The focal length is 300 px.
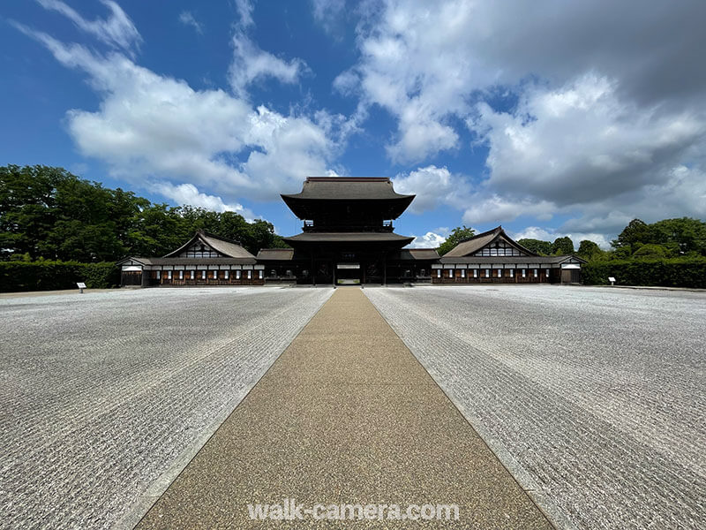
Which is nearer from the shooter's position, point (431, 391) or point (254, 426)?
point (254, 426)

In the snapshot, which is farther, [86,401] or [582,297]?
[582,297]

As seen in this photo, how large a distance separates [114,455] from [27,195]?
43378 millimetres

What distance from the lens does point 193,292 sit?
22469 millimetres

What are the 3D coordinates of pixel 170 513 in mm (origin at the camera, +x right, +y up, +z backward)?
(-1043, -1422, -1704)

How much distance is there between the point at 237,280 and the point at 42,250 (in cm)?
1953

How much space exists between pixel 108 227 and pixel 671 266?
54385 millimetres

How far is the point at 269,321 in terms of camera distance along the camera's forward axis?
8.43 metres

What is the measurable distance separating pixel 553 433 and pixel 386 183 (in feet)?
108

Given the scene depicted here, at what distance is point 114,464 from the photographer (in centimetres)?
220

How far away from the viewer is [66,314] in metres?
10.6

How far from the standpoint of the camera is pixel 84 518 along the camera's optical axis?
167 centimetres

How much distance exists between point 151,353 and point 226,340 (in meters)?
1.33

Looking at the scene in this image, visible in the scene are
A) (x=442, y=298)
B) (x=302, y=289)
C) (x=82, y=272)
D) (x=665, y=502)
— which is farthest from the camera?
(x=82, y=272)

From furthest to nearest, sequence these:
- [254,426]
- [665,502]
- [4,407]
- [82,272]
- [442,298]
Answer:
[82,272]
[442,298]
[4,407]
[254,426]
[665,502]

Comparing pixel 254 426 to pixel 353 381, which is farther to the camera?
pixel 353 381

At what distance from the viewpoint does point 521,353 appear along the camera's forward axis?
17.0 feet

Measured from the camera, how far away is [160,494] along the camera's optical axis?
1.85 metres

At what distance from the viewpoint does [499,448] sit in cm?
235

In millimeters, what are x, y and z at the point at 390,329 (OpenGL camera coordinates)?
(919, -1567, -7293)

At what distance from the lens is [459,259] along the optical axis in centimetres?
3312

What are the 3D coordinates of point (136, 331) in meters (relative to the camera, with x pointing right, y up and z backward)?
(-5.28, -1.62, -7.25)

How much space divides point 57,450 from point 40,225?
42.0 meters
